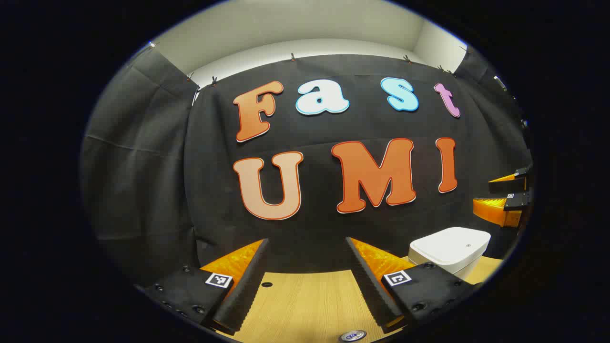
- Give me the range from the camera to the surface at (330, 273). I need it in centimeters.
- 53.0cm
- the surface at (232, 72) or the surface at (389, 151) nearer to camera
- the surface at (389, 151)
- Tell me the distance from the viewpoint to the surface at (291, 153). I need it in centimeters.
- 56.9cm
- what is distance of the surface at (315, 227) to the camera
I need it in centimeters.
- 56.8cm
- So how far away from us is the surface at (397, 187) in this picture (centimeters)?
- 53.3cm
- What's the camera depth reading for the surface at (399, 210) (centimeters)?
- 53.7cm
